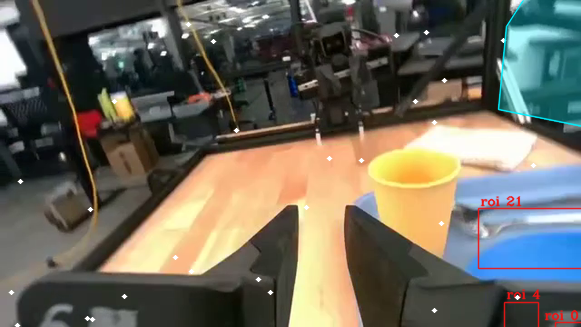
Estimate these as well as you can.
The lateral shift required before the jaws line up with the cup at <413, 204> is 0.102 metres right.
